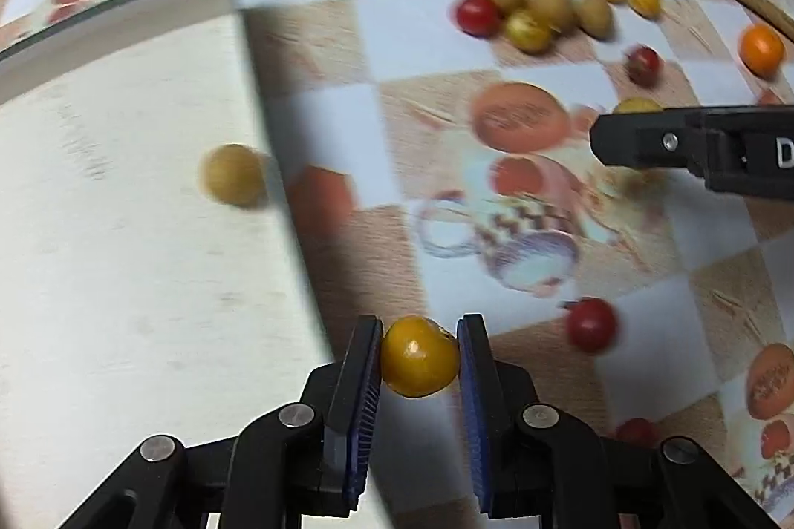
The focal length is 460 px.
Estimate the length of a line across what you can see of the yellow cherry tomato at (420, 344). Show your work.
Physical span: about 2.2 cm
Edge pixels: (420, 315), (420, 398)
Span in the image = 398 - 315 = 83 px
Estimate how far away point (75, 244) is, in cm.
16.3
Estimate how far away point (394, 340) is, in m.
0.11
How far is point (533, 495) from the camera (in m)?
0.07
